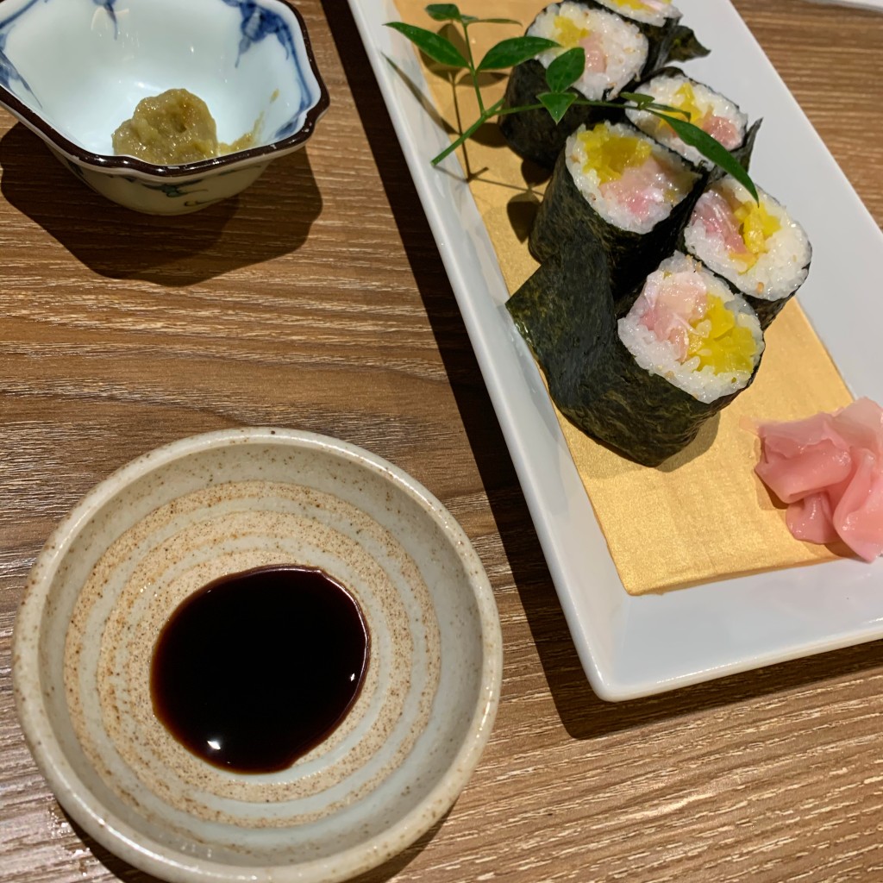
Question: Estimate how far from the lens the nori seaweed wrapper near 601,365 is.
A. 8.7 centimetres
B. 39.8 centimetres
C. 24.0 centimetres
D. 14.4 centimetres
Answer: C. 24.0 centimetres

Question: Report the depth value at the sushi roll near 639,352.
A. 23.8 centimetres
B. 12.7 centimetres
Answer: A. 23.8 centimetres

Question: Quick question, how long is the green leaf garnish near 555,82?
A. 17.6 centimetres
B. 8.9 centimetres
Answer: B. 8.9 centimetres

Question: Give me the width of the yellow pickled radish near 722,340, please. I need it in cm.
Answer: 1.3 centimetres.

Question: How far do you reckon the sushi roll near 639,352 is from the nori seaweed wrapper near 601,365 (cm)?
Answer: 0.8 centimetres.

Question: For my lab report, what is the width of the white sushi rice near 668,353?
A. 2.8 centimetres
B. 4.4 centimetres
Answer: A. 2.8 centimetres

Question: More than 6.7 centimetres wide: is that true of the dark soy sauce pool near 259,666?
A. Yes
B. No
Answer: B. No

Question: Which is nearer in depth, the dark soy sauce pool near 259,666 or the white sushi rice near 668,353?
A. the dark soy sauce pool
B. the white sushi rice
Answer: A. the dark soy sauce pool

